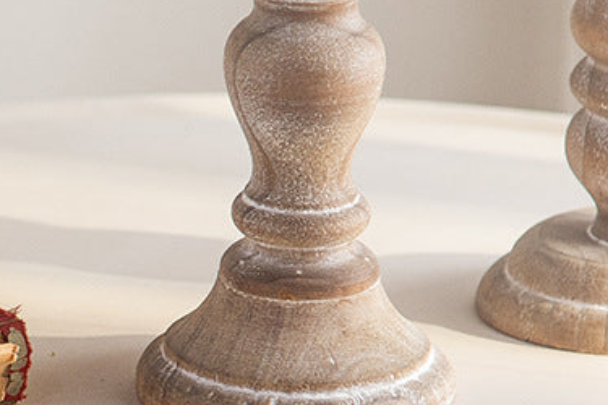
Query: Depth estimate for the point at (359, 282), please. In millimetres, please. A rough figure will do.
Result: 943 mm
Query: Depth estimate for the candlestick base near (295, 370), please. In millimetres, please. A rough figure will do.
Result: 945 mm
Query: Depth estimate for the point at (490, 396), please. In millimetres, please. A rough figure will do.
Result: 987 mm
